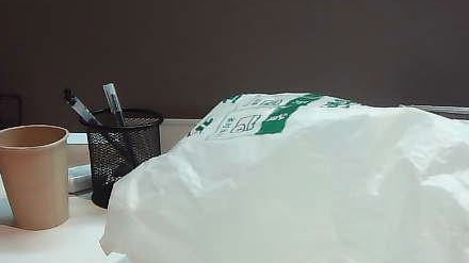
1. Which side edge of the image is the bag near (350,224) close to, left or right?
Right.
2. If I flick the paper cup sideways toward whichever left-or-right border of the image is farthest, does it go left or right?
Right.
